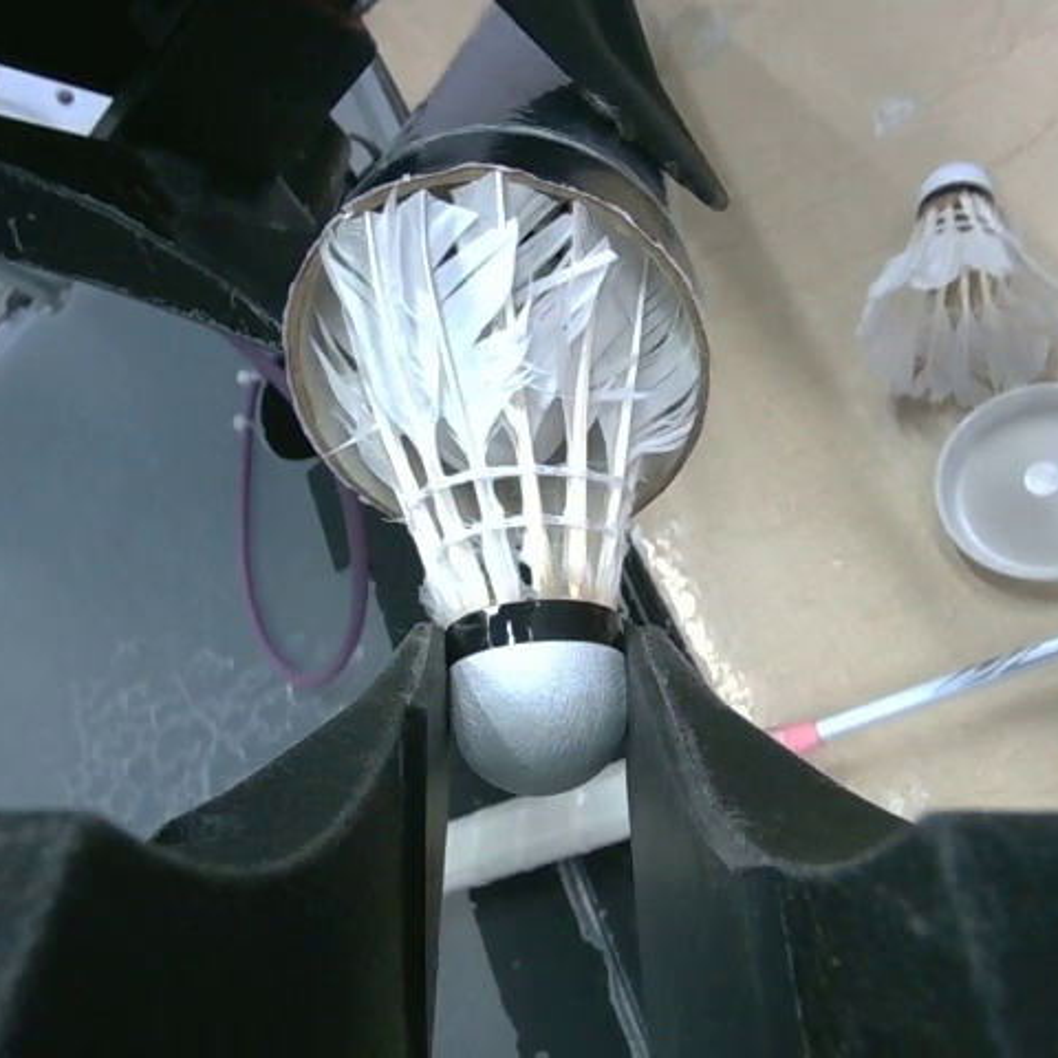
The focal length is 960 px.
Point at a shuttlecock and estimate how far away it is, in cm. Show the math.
Pixel: (964, 325)
Endpoints: (869, 356), (1022, 249)
Apparent span = sqrt((1022 - 869)^2 + (356 - 249)^2) = 187 px
Actual span: about 5.8 cm
Depth = focal length * actual span / apparent span = 960 * 5.8 / 187 = 29.8 cm
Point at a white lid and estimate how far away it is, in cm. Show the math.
Pixel: (1050, 468)
Endpoints: (1049, 384), (1049, 580)
Apparent span = 580 - 384 = 196 px
Actual span: about 6.6 cm
Depth = focal length * actual span / apparent span = 960 * 6.6 / 196 = 32.3 cm
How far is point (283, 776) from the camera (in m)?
0.087
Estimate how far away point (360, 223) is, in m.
0.138
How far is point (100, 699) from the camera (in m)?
0.545
